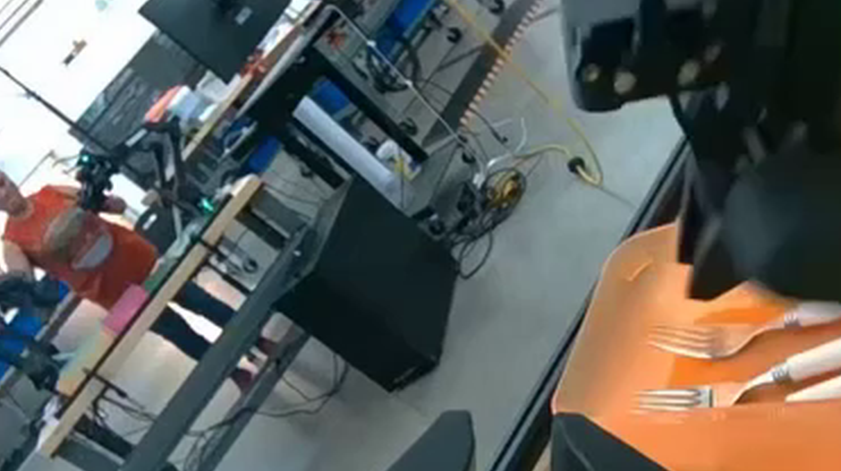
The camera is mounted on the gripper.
Query: Report the depth value at the silver fork near 690,340. Give it in centimetres. A rough figure will do. Don't use digits.
Result: forty-two centimetres
Query: Should the end effector go left or right so it's aligned with the silver fork near 690,340?
Result: right
